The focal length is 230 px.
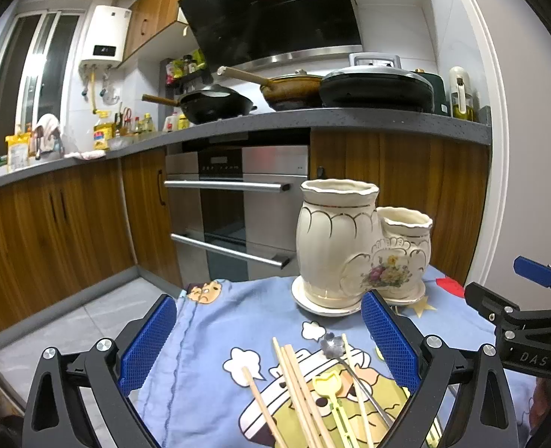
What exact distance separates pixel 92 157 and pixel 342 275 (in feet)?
4.00

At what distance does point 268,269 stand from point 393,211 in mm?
468

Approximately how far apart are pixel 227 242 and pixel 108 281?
2.916ft

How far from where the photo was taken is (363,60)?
44.4 centimetres

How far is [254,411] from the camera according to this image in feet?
0.45

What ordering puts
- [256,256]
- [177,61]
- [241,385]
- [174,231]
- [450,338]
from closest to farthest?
[241,385] < [450,338] < [256,256] < [174,231] < [177,61]

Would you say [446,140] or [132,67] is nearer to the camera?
[446,140]

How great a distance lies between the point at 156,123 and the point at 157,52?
56.8cm

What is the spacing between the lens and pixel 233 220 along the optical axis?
0.72 meters

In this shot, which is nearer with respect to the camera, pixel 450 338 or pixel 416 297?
pixel 450 338

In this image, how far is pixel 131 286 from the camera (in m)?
1.14

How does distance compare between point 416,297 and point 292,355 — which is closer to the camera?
point 292,355

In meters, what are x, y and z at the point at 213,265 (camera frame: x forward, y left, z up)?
(0.826, 0.230, -0.155)

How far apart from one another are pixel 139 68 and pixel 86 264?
1.40 m

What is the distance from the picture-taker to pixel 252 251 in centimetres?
71.4

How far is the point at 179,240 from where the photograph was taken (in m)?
0.82

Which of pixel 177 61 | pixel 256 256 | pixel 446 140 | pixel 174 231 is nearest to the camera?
pixel 446 140

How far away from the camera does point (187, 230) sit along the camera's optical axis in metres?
0.85

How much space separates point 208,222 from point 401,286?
2.198 feet

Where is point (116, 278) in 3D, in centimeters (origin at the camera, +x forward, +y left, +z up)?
(108.6, 93.3, -31.1)

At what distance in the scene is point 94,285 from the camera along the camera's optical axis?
3.127ft

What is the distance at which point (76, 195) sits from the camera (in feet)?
2.71

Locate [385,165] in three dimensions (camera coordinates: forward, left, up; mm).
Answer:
(458, -245, 131)
